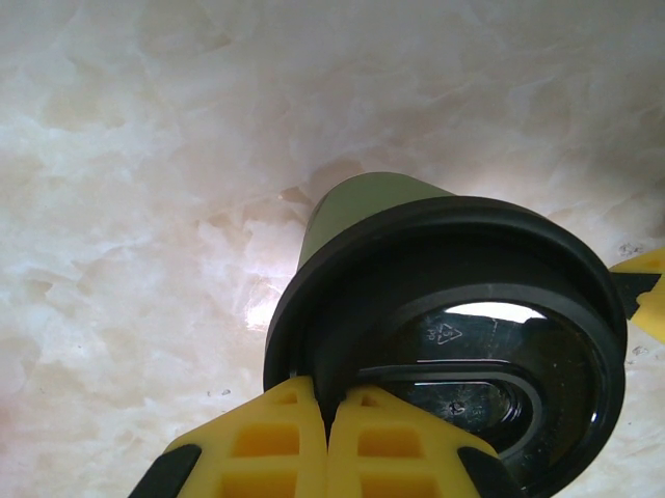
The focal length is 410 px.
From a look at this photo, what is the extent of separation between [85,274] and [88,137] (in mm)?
67

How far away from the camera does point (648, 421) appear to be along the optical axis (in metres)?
0.263

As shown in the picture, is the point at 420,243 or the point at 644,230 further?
the point at 644,230

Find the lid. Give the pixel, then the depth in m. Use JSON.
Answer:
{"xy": [457, 312], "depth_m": 0.082}

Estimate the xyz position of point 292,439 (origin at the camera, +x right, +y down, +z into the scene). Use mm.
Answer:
(-6, 33, 71)

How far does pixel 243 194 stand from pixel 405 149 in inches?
3.02

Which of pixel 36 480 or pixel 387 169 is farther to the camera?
pixel 36 480

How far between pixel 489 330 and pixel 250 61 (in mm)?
142

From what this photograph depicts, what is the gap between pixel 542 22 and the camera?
0.554ft

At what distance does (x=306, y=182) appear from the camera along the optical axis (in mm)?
188

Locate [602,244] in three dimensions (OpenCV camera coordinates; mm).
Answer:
(144, -4, 211)

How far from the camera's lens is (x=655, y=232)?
0.210m

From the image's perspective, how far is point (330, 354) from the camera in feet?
0.257

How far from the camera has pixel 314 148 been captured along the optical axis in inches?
7.19

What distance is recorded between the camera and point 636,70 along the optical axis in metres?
0.179

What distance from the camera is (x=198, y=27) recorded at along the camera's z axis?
16.1cm

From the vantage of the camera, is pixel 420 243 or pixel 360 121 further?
pixel 360 121

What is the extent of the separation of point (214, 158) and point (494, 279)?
0.463 feet
